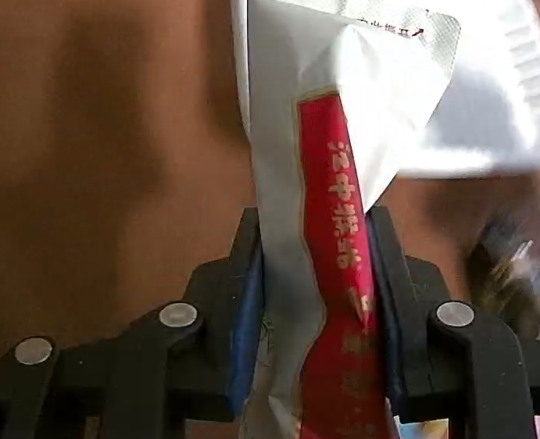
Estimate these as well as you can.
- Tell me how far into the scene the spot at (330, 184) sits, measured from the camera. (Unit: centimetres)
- 9.0 centimetres
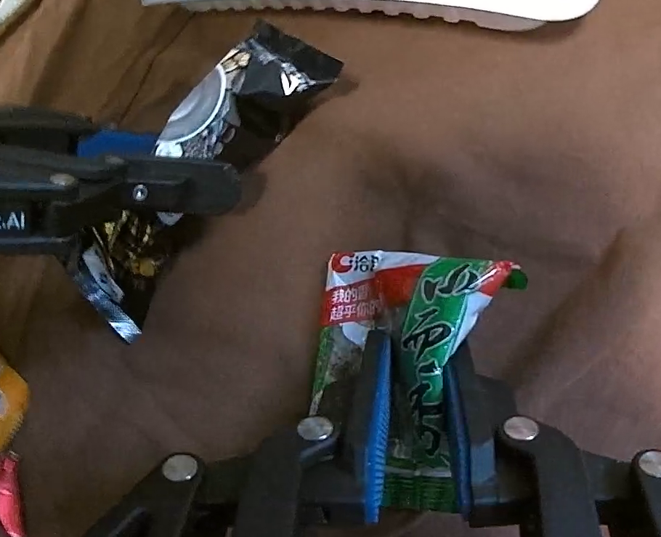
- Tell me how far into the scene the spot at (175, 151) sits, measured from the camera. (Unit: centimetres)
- 14.8 centimetres
